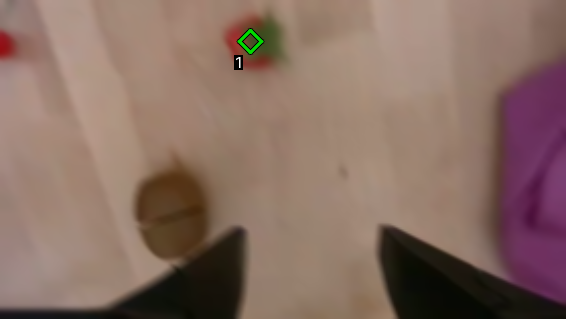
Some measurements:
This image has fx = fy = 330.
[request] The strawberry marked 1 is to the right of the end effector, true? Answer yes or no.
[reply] no
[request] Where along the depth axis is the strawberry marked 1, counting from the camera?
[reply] Approximately 20.6 centimetres.
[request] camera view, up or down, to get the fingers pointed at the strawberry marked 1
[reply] Go up.
